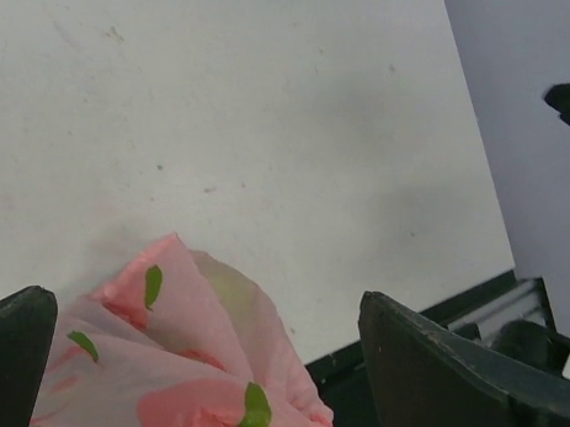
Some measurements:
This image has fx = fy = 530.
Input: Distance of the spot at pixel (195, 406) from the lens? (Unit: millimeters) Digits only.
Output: 263
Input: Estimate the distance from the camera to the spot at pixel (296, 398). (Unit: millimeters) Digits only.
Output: 335
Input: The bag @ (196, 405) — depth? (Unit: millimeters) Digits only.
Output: 264
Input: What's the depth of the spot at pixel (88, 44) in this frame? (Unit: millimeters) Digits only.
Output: 455
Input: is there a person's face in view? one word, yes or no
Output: No
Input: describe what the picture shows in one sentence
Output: A crumpled pink, thin-looking item with red and green markings lies on a scuffed off-white surface, with dark gripper fingers at the lower left and right edges.
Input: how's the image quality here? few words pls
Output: Dim, soft and slightly blurry
